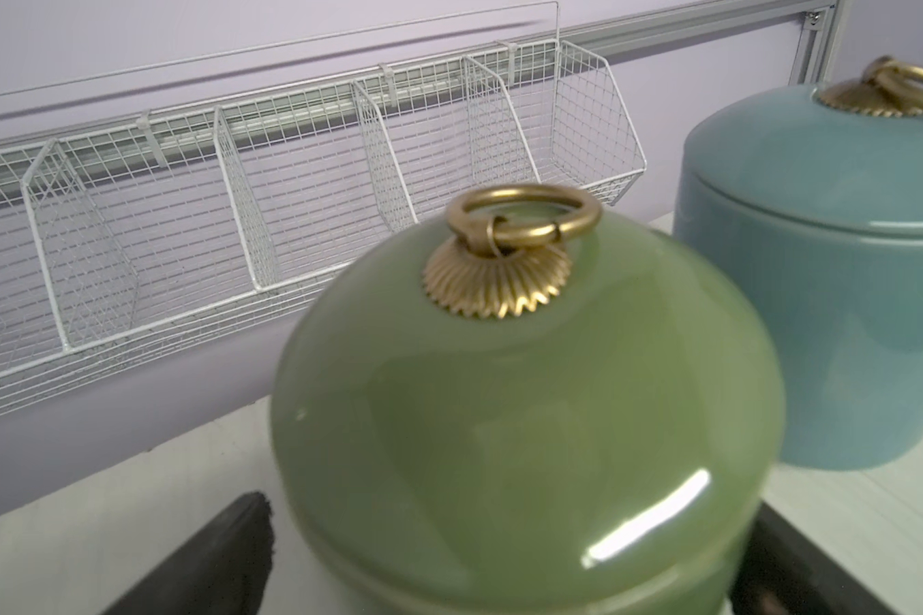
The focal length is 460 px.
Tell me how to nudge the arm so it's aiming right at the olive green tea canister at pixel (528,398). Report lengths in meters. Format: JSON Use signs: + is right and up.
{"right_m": 0.005, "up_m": 0.051}
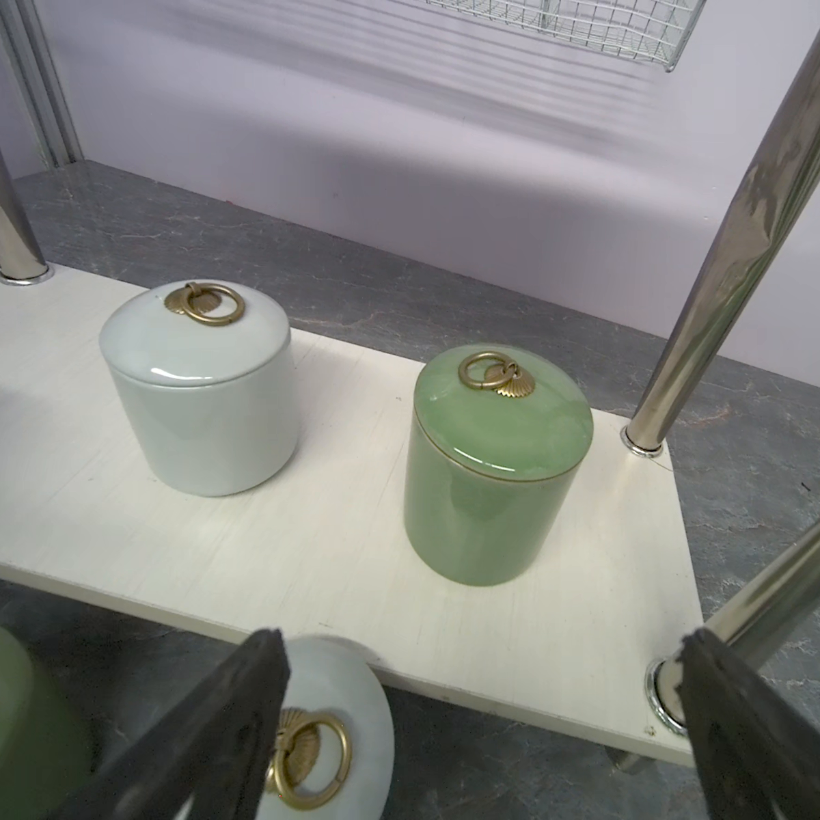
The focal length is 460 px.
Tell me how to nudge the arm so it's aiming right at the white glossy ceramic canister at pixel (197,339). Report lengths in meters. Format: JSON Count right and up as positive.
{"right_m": -0.121, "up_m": 0.022}
